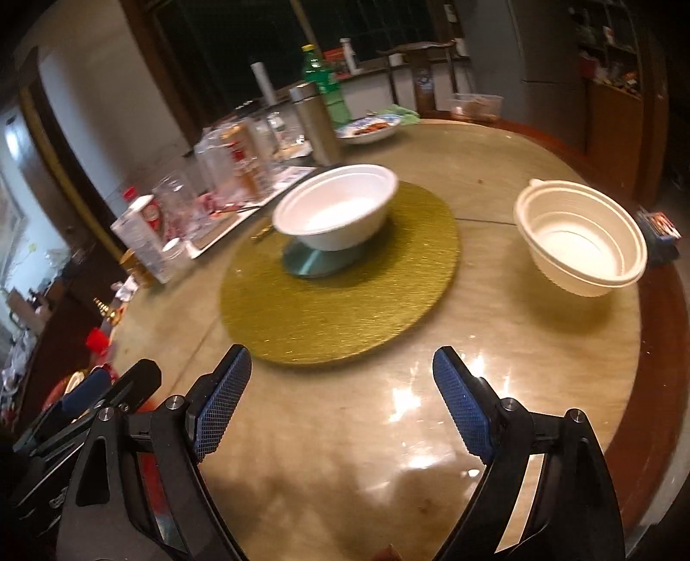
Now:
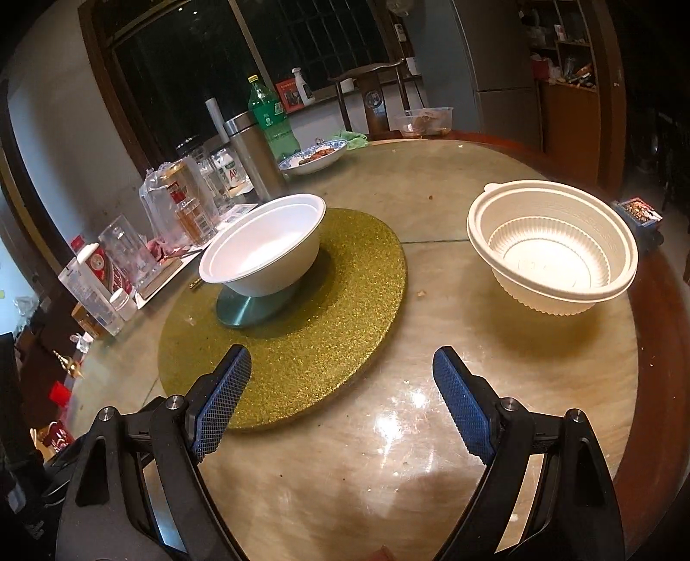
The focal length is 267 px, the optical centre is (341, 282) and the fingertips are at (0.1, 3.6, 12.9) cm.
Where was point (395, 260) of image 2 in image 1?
[450, 233]
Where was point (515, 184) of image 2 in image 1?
[556, 183]
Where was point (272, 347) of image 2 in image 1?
[340, 295]
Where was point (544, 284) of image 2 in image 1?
[572, 267]
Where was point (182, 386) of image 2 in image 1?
[246, 328]
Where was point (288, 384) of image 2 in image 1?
[358, 326]
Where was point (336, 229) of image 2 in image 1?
[398, 200]
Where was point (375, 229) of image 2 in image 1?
[433, 204]
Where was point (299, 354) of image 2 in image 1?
[366, 302]
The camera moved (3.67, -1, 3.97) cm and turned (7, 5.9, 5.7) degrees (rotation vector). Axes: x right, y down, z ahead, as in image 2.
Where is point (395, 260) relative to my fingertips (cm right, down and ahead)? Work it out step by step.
In image 1: (450, 233)
Lens distortion: too large to triangulate
Depth by eye ~ 25.7 cm
Right of the camera = (x - centre x) * depth / focal length = (395 - 341) * 25.7 / 267 = 5.2 cm
Down from the camera = (y - centre y) * depth / focal length = (260 - 282) * 25.7 / 267 = -2.1 cm
Offset = (right, down, depth) - fingertips = (5.2, -2.1, 25.7) - (0.1, 3.6, 12.9) = (5.1, -5.7, 12.8) cm
If I closed now, would that point be between the fingertips? no
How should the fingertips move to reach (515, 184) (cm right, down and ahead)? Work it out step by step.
In image 1: (556, 183)
Lens distortion: too large to triangulate
Depth by eye ~ 19.1 cm
Right of the camera ~ 15.6 cm
Down from the camera ~ -8.8 cm
Offset = (right, down, depth) - fingertips = (15.6, -8.8, 19.1) - (0.1, 3.6, 12.9) = (15.5, -12.4, 6.2) cm
If I closed now, would that point be between the fingertips? no
